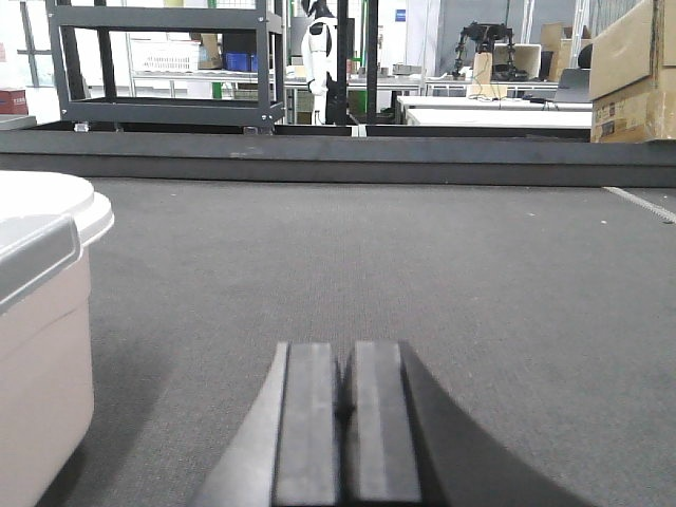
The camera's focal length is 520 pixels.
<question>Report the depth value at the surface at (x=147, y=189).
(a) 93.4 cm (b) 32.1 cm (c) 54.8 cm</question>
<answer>a</answer>
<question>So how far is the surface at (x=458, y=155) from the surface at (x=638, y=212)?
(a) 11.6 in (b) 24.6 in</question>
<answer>a</answer>
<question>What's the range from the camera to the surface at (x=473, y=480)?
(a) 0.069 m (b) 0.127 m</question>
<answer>a</answer>
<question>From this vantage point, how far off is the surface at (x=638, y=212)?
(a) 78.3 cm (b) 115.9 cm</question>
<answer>a</answer>
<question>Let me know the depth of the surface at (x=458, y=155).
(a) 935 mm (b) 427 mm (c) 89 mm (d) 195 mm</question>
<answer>a</answer>
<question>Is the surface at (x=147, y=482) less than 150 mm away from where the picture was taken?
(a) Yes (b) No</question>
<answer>b</answer>
